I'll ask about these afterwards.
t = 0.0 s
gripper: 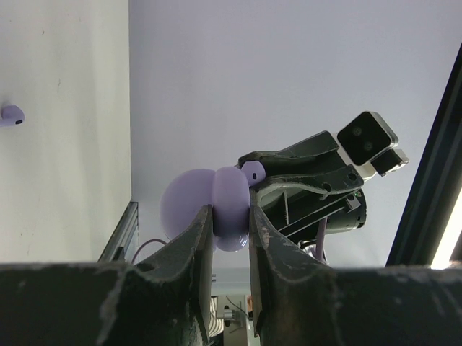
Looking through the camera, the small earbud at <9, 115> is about 9.1in away.
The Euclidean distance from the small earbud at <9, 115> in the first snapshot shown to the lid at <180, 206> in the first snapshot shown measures 7.5in.
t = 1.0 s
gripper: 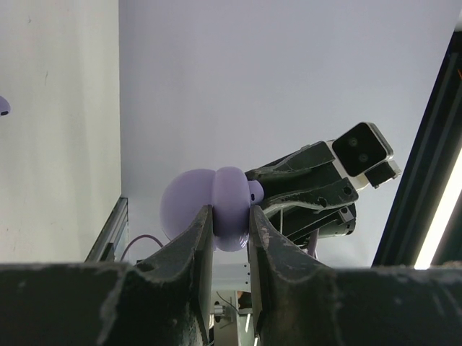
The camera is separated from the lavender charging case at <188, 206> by 6.1in.
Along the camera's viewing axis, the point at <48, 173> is 13.2in out.
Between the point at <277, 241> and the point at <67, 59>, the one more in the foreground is the point at <277, 241>.
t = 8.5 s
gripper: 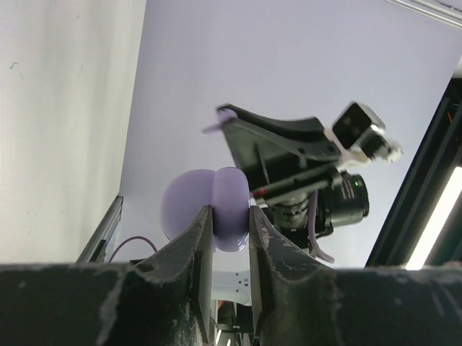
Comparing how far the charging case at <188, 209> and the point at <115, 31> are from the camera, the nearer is the charging case at <188, 209>.
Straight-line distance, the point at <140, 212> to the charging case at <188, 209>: 29.7in.
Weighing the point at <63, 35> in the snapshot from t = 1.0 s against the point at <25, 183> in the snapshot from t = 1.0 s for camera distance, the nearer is the point at <25, 183> in the snapshot from t = 1.0 s.
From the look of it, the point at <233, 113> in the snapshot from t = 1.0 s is 31.1in from the camera.
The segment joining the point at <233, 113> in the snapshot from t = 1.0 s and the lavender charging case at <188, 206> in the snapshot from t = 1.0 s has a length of 26.1in.
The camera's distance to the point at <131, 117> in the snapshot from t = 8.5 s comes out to 29.7in.
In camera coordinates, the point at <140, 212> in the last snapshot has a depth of 33.6in.
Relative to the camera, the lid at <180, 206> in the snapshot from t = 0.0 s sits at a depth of 6.0in.
